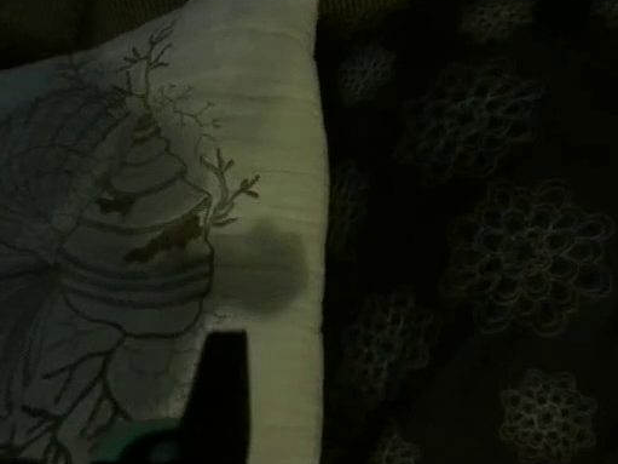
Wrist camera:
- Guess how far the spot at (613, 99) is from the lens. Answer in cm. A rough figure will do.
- 56 cm
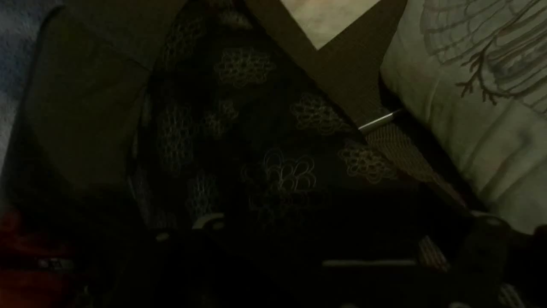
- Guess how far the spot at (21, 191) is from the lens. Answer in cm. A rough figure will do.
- 74 cm
